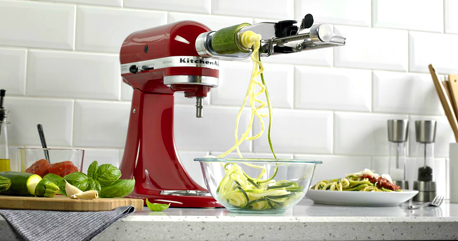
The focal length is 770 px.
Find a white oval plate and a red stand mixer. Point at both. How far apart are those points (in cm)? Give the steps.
White oval plate: at (360, 197), depth ~ 161.4 cm
Red stand mixer: at (195, 78), depth ~ 149.9 cm
Gap across the image ~ 41.7 cm
Depth gap = 161.4 - 149.9 = 11.5 cm
Distance = sqrt(gap across the image**2 + depth gap**2) = sqrt(41.7**2 + 11.5**2) = 43.3 cm
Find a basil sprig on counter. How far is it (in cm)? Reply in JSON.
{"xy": [100, 181], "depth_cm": 136.6}
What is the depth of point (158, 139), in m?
1.580
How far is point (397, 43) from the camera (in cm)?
198.2
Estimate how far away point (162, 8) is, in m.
1.821
